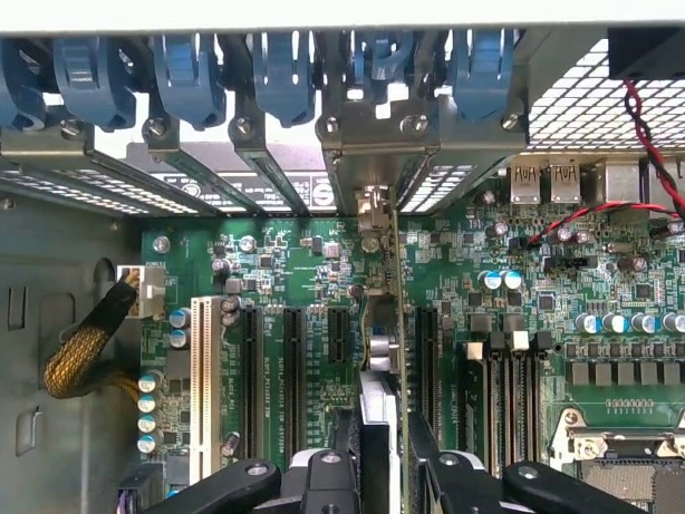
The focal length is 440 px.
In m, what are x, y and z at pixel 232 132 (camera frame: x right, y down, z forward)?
(-0.025, -0.029, 0.102)

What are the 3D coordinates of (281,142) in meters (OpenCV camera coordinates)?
(-0.014, -0.027, 0.103)

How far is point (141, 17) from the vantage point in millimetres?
60

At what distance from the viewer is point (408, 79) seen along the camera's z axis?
0.328ft

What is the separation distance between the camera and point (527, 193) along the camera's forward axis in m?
0.19

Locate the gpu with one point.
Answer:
(382,320)

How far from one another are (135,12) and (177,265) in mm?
164

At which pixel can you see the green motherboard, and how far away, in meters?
(301, 275), 0.210 meters

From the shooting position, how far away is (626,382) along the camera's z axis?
197mm

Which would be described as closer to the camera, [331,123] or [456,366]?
[331,123]

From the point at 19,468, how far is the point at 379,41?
6.77 inches

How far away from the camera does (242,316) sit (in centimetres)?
20.2

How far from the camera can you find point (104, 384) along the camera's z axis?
0.18m

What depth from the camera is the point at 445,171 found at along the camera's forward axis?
121 millimetres

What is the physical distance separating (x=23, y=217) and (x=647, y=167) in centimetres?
23.8

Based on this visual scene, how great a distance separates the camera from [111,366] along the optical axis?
0.19 metres

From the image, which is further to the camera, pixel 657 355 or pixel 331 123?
pixel 657 355

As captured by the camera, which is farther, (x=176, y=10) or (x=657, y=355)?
(x=657, y=355)

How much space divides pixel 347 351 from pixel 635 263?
13.6 cm
